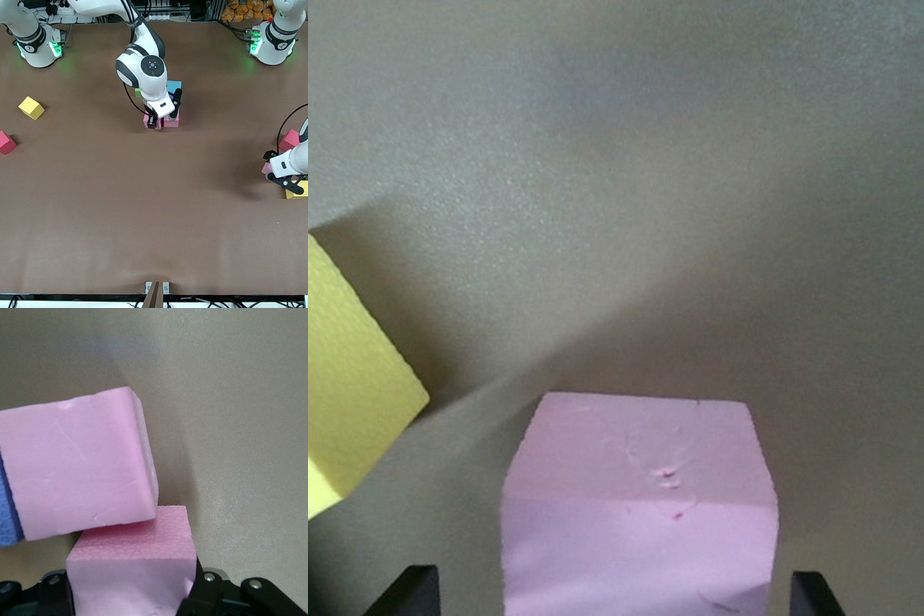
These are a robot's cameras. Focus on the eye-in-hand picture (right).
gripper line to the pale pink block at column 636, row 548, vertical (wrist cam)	25 mm up
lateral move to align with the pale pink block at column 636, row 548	7 mm to the right
